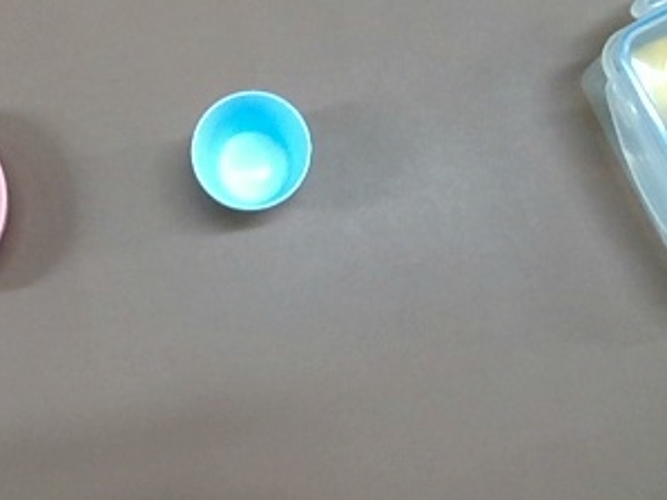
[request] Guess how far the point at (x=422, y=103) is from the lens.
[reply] about 0.643m
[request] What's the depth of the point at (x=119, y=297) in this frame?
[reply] about 0.620m
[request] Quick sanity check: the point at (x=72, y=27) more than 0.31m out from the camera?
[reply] yes
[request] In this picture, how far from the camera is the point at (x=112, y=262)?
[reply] about 0.621m
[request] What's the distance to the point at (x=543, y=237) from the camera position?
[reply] about 0.644m
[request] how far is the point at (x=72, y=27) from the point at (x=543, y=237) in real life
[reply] about 0.375m
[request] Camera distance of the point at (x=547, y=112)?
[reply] about 0.649m
